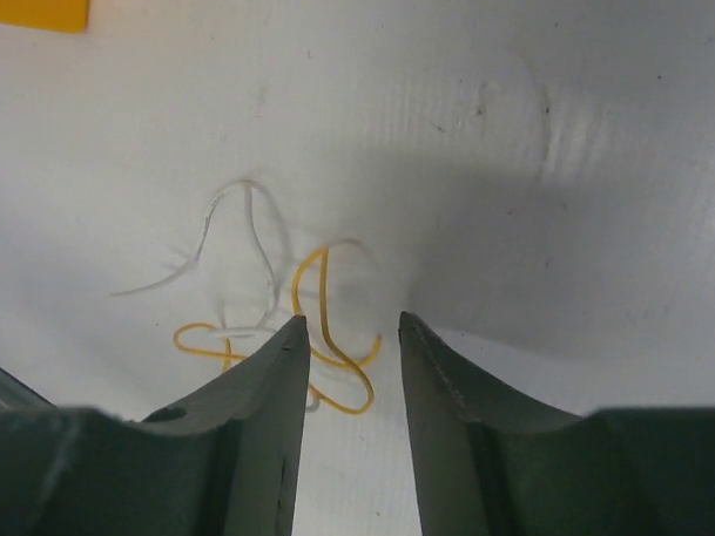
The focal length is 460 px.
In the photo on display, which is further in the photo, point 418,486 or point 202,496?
point 418,486

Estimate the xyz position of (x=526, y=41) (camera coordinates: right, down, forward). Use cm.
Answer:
(4.3, -5.7, 11.5)

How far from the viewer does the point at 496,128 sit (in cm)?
12.4

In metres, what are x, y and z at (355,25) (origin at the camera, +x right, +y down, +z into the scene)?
(-0.001, -0.072, 0.136)

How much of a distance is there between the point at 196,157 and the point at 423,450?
0.467ft

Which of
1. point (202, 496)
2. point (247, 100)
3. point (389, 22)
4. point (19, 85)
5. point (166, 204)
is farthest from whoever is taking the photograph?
point (19, 85)

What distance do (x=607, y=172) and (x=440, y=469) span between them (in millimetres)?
84

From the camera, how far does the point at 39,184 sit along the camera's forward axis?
0.822 feet

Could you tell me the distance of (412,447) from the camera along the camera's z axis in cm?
12.0

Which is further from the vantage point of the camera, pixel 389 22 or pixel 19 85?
pixel 19 85

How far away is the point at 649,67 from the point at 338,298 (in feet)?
0.37

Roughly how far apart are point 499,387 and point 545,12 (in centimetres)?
9.0

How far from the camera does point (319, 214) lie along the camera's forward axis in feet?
0.53

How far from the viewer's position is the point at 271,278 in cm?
18.1

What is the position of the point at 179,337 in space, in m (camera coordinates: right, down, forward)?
(-0.088, 0.034, 0.224)

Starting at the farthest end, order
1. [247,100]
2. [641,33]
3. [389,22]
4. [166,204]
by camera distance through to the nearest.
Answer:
[166,204]
[247,100]
[389,22]
[641,33]

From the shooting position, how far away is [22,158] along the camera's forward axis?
25.1cm

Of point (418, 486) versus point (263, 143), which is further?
point (263, 143)

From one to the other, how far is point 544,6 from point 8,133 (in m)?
0.28

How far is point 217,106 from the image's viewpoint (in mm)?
170

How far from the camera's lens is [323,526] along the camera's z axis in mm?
210

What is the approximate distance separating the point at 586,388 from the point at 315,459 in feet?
0.39

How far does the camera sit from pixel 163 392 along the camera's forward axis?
246 mm
